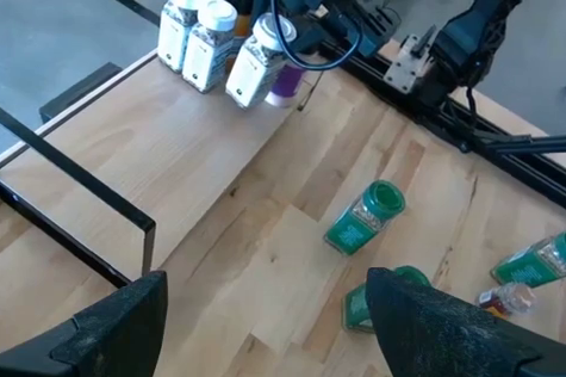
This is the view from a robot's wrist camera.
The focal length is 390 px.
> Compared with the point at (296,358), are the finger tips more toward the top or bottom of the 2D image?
The finger tips are nearer the top of the 2D image than the point at (296,358).
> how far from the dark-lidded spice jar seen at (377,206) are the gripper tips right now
0.343 metres in a straight line.
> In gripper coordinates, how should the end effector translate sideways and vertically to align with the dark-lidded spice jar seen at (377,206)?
It's 0.150 metres right and 0.075 metres down.
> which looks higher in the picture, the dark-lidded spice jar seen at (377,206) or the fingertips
The dark-lidded spice jar seen at (377,206) is higher in the picture.
